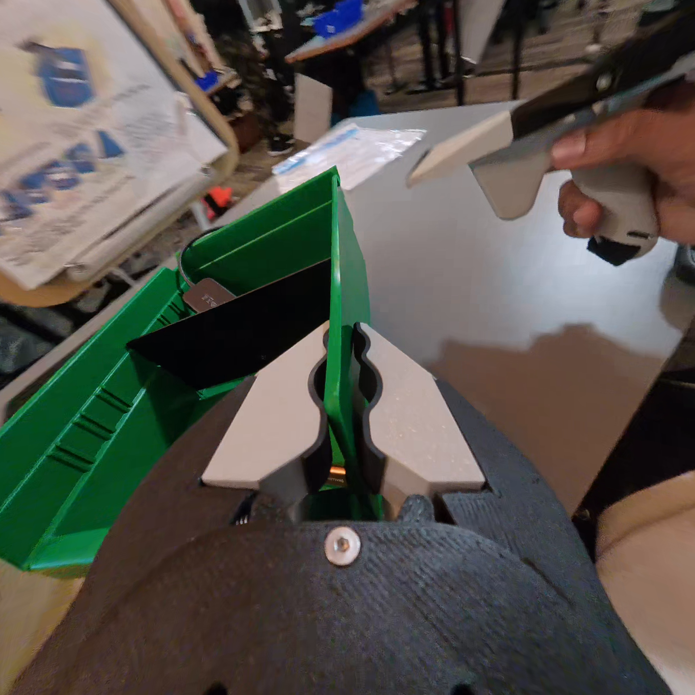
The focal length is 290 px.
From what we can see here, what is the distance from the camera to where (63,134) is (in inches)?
12.47

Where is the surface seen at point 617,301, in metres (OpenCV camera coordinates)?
(0.217, -0.037, 0.234)

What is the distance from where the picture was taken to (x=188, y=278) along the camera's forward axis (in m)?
0.329

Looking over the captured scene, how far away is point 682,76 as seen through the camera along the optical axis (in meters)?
0.141

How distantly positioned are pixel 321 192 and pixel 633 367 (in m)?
0.291

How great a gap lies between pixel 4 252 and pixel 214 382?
267 mm

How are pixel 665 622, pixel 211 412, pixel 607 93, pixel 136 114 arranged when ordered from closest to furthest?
pixel 211 412 < pixel 607 93 < pixel 665 622 < pixel 136 114

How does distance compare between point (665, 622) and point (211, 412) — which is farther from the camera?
point (665, 622)

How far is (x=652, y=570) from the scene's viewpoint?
17.1 centimetres

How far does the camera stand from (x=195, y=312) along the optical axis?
1.006 ft

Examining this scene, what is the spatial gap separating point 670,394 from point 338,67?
2786 millimetres

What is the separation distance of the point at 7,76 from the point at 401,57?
4.808 m

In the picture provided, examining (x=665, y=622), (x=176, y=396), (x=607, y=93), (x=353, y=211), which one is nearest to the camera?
(x=607, y=93)

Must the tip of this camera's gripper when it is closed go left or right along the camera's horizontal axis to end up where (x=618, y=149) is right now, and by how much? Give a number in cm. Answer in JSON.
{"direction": "right", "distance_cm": 14.1}

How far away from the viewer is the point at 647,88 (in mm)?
135

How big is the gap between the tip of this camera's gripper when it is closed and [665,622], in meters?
0.237

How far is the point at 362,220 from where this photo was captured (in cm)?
44.2

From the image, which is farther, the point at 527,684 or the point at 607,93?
the point at 607,93

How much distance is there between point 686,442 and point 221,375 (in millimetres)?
365

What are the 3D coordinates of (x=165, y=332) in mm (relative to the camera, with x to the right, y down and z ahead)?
(-146, -12, 235)

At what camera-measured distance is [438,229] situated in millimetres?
366

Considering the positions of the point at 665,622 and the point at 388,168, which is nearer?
the point at 665,622

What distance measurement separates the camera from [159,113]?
35.6 cm

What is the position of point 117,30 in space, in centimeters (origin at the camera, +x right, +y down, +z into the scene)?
(-26.3, -36.3, 33.4)

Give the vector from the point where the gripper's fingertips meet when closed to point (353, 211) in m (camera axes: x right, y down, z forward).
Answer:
(0.010, -0.204, 0.316)

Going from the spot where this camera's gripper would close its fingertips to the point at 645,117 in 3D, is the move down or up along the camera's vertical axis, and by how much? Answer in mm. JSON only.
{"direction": "up", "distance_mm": 98}

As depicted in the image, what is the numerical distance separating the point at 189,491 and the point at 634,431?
0.964ft
